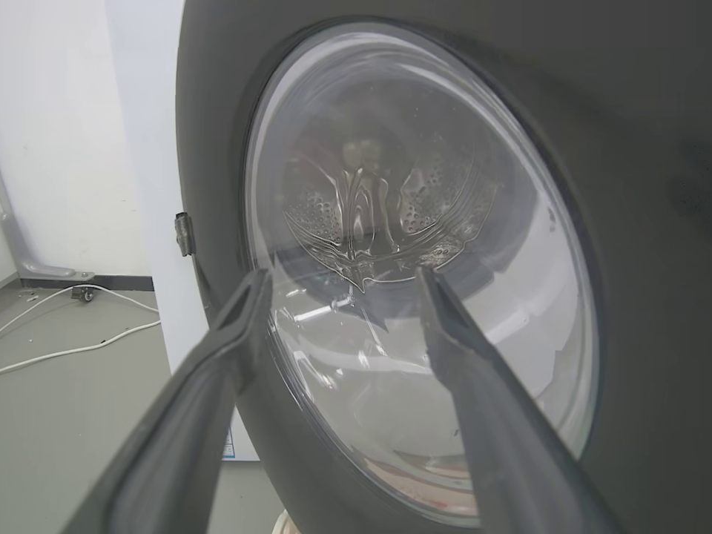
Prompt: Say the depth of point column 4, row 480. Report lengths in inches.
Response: 22.9

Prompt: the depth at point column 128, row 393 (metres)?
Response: 0.769

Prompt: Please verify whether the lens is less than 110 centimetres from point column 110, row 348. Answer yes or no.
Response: Yes

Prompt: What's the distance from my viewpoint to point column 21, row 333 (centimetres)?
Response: 91.1

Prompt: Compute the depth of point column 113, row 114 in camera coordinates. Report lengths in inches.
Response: 34.5

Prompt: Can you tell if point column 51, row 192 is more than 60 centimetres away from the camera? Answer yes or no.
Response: Yes

